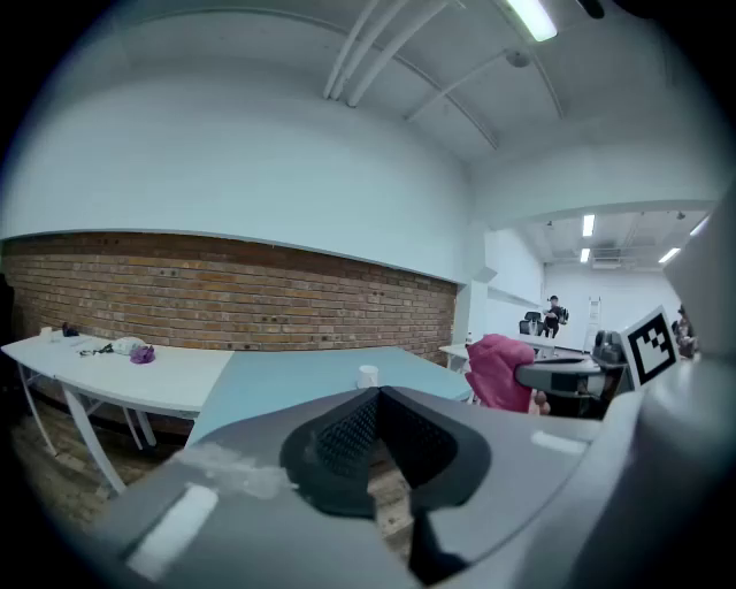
- Checking: how far is the mug at x=368, y=375 from my camera right now?
- Roughly 567 mm
- Need to know if pixel x=501, y=281 is further from the camera than pixel x=373, y=368.
- Yes
- Looking at this photo, what's the depth of pixel x=481, y=253?
- Roughly 1297 mm
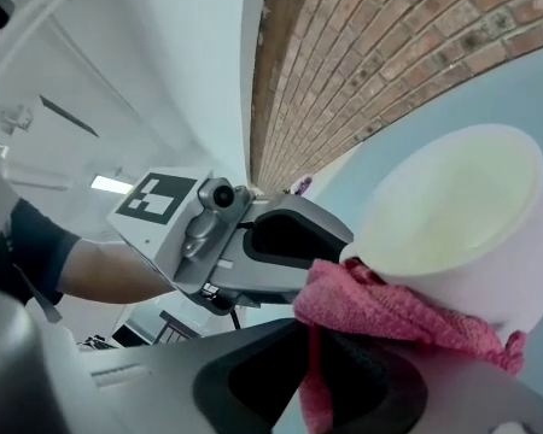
- Checking: how far is pixel x=275, y=169 from my camera right now?
- Roughly 1761 mm
- Need to know if pixel x=291, y=165 is further from the camera than pixel x=339, y=133.
- Yes
- Looking at this photo, what's the depth of pixel x=246, y=136?
- Roughly 1352 mm
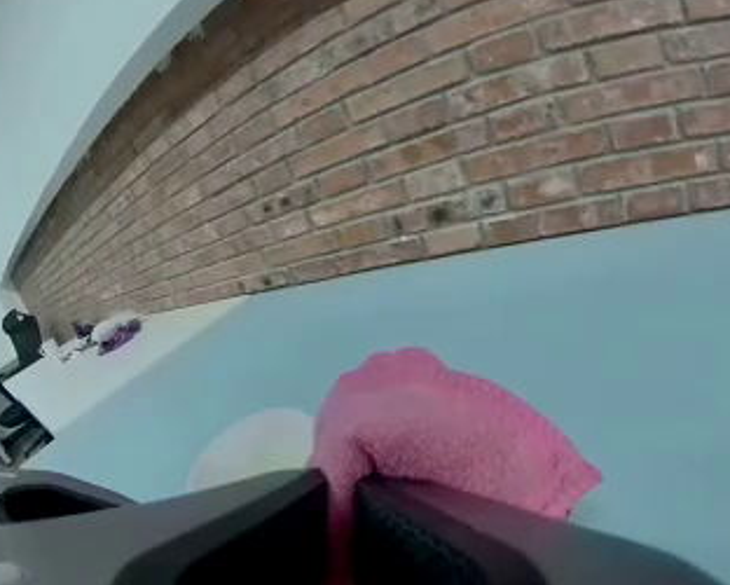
- Checking: how far is pixel x=115, y=216 from my camera right now?
- Roughly 959 mm
- Need to know if pixel x=562, y=209 is further from the camera than the cloth at x=457, y=434.
- Yes
- Looking at this photo, what's the depth of pixel x=471, y=314?
- Roughly 400 mm
